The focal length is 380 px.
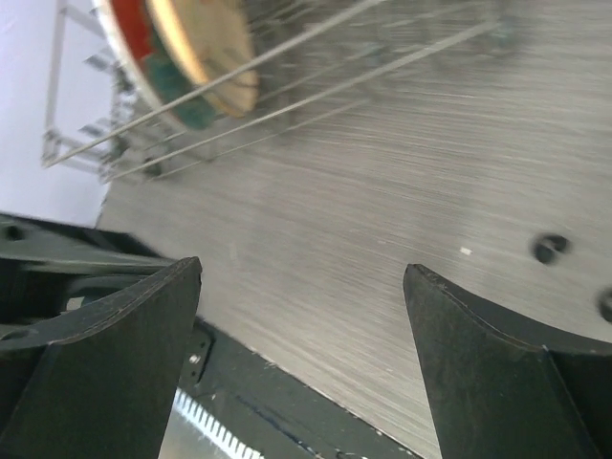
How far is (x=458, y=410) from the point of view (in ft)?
0.32

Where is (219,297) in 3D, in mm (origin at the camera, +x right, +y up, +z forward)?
(-113, -89, 482)

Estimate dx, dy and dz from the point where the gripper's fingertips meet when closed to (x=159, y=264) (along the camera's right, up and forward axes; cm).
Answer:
(-6.6, 0.2, 2.4)

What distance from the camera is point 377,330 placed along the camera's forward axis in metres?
0.37

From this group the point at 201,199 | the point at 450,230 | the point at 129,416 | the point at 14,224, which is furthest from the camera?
the point at 201,199

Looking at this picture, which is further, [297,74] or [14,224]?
[297,74]

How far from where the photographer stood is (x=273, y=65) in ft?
1.55

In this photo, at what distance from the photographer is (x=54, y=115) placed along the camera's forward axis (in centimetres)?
60.5

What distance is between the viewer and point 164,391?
0.12m

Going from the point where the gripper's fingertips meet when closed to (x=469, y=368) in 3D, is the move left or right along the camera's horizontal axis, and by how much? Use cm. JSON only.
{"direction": "right", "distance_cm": 4.3}

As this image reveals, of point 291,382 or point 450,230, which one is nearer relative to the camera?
point 450,230

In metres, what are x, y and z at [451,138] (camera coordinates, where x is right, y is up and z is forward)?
(0.138, 0.087, 0.357)

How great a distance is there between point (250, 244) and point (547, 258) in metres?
0.31

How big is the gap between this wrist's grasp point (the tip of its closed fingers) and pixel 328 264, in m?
0.26

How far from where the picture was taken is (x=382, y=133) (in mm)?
395

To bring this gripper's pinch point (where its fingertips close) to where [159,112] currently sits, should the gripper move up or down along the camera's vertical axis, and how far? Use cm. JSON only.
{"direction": "up", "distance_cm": 12.1}

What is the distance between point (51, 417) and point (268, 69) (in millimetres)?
474

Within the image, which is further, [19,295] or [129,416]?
[19,295]

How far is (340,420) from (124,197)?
48.0 centimetres

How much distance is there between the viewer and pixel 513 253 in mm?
318

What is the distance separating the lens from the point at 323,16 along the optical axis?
439 mm

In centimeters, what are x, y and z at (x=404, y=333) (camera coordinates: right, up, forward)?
(9.3, -9.9, 35.6)

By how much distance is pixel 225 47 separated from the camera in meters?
0.41

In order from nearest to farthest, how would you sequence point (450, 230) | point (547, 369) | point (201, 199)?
point (547, 369)
point (450, 230)
point (201, 199)

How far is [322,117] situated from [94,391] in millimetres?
398

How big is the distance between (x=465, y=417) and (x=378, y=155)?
32.6cm

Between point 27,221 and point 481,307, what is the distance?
195mm
